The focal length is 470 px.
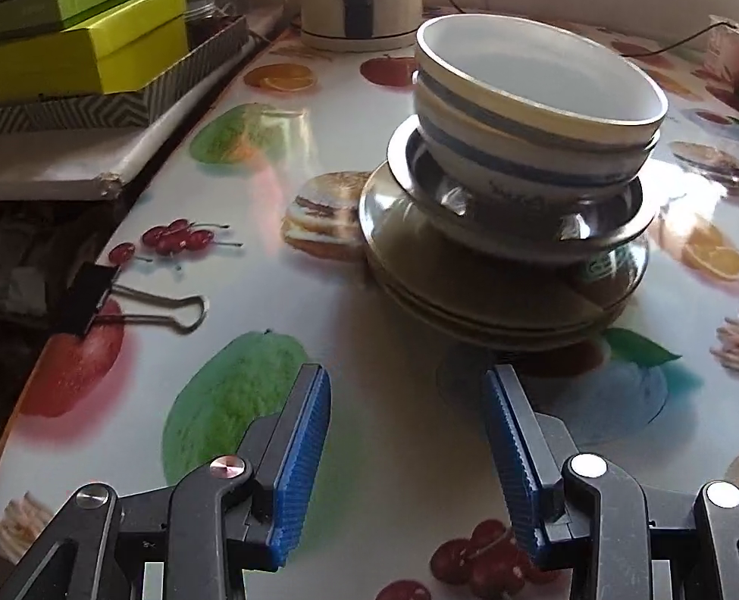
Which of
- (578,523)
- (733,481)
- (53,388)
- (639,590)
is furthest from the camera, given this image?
(53,388)

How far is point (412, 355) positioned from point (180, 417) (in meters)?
0.11

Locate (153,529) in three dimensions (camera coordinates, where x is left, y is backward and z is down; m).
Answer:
(0.038, -0.068, 0.041)

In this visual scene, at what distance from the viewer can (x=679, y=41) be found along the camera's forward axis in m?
0.55

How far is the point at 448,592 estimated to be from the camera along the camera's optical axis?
0.14m

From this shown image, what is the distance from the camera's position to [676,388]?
0.600ft

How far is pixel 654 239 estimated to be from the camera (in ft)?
0.82

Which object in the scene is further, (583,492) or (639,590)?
(583,492)

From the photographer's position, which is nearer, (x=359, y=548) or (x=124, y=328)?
(x=359, y=548)

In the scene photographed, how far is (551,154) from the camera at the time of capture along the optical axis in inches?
5.61

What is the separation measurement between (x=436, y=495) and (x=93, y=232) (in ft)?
2.04

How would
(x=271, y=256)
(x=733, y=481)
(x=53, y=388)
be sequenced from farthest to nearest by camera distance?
(x=271, y=256) > (x=53, y=388) > (x=733, y=481)

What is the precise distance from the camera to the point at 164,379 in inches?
7.78

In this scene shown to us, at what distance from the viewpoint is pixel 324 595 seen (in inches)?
5.48

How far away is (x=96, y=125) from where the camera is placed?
364 mm

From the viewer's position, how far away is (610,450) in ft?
0.55

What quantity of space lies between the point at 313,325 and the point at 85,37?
0.33 m

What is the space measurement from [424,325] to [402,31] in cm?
37.8

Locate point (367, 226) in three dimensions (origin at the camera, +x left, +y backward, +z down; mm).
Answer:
(1, -211, -33)

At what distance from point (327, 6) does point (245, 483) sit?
0.48 m

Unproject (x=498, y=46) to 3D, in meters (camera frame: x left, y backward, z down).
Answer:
(-0.062, -0.198, -0.124)

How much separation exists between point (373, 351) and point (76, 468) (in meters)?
0.15

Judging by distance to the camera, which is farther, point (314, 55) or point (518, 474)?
point (314, 55)
